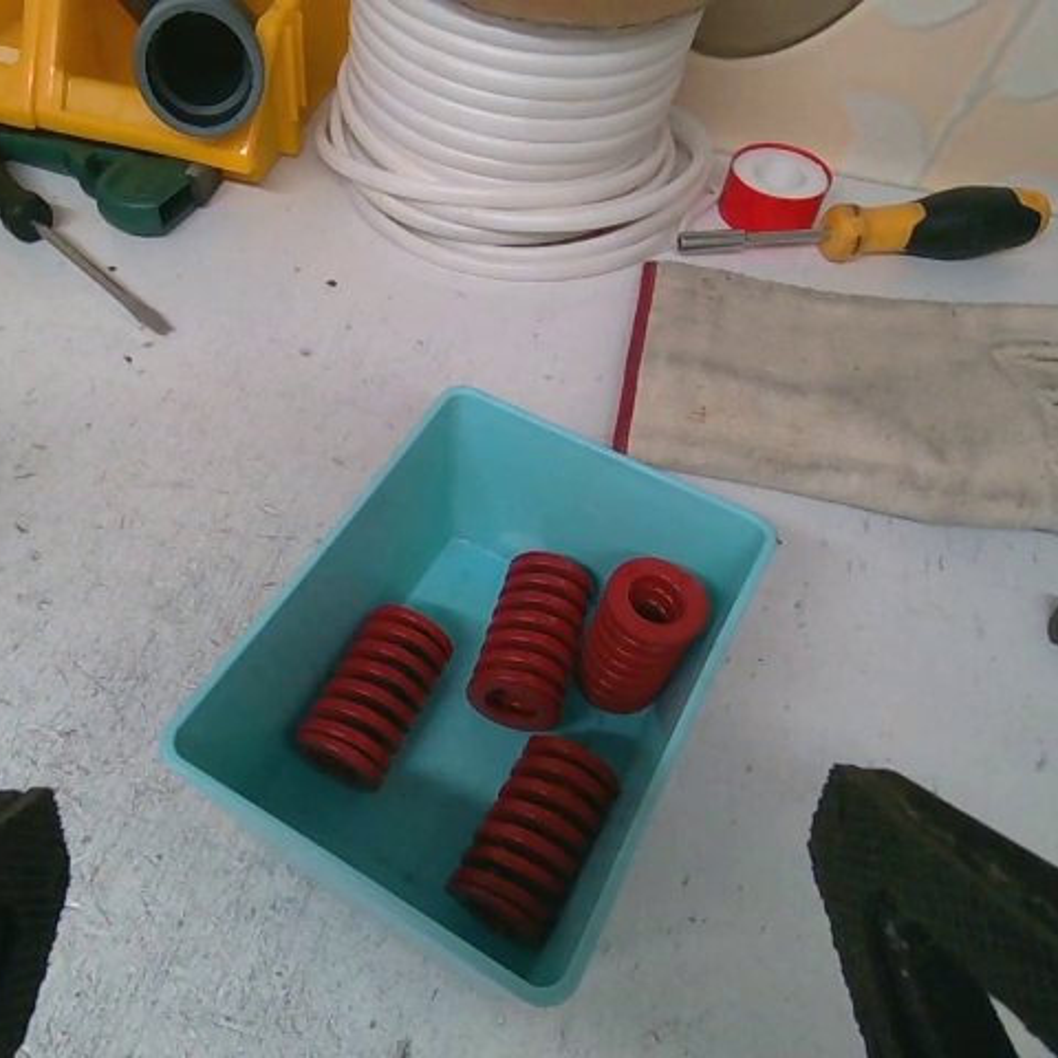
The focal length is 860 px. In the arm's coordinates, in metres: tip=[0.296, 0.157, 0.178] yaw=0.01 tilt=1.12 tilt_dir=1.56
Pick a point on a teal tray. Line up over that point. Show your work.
Teal tray: at (303, 585)
Where the gripper would land: (400, 1027)
Error right in the image: about -0.029 m
Error up in the image: about 0.095 m
Image right, in the arm's axes = (cos(yaw), sin(yaw)) = (cos(0.01), sin(0.01)) = (1.000, 0.010)
Image up, in the arm's axes = (-sin(yaw), cos(yaw)) = (-0.010, 1.000)
Move = error right * image right + error up * image up = -0.029 * (1.000, 0.010) + 0.095 * (-0.010, 1.000) = (-0.030, 0.095) m
Goal = tip + move = (0.296, 0.157) + (-0.030, 0.095) = (0.266, 0.252) m
Length of the move = sqrt((-0.030)^2 + 0.095^2) = 0.100 m
Lined up to begin with (within 0.02 m)? 0.100 >= 0.02, so no
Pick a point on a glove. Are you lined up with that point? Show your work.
Glove: at (887, 397)
Where the gripper would land: (400, 1027)
Error right in the image: about 0.190 m
Error up in the image: about 0.219 m
Image right, in the arm's axes = (cos(yaw), sin(yaw)) = (cos(0.01), sin(0.01)) = (1.000, 0.010)
Image up, in the arm's axes = (-sin(yaw), cos(yaw)) = (-0.010, 1.000)
Move = error right * image right + error up * image up = 0.190 * (1.000, 0.010) + 0.219 * (-0.010, 1.000) = (0.188, 0.221) m
Goal = tip + move = (0.296, 0.157) + (0.188, 0.221) = (0.484, 0.378) m
Length of the move = sqrt(0.188^2 + 0.221^2) = 0.290 m
Lined up (within 0.02 m)? 0.290 >= 0.02, so no
